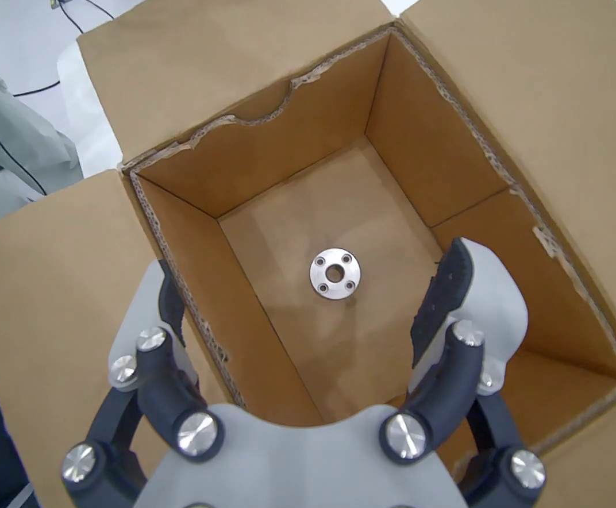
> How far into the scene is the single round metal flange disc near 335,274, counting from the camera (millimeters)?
about 320 mm
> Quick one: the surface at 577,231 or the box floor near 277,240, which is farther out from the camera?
the box floor near 277,240
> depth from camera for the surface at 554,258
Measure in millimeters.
about 167 mm
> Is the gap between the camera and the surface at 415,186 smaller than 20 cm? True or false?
false
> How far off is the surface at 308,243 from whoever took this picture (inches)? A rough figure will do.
about 13 in
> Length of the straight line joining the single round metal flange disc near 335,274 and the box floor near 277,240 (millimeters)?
about 81 mm
